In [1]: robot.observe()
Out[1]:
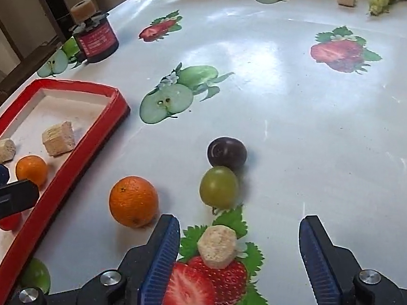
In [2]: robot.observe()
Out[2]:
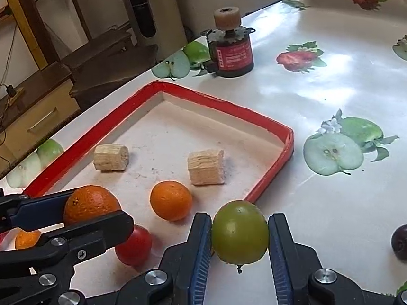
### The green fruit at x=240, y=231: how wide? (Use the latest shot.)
Roughly 0.9 in.

